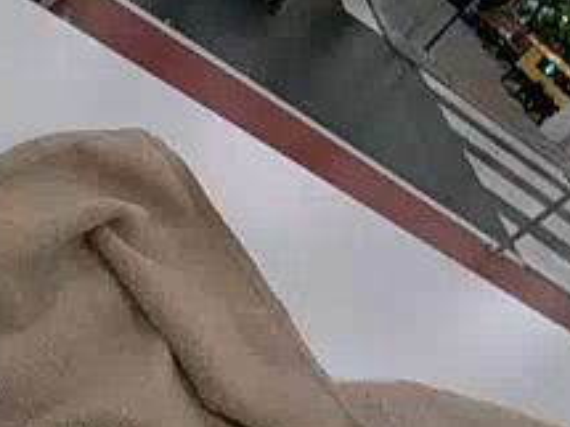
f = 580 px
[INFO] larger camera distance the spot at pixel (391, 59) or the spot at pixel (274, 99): The spot at pixel (391, 59)
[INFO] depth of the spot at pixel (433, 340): 0.58 meters
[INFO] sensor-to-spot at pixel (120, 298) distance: 0.34 meters
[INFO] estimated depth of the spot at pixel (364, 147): 3.61 meters
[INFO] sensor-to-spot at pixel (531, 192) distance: 5.56 meters
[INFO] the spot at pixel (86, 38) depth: 0.56 meters
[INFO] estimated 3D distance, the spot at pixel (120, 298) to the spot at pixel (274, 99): 2.98 meters
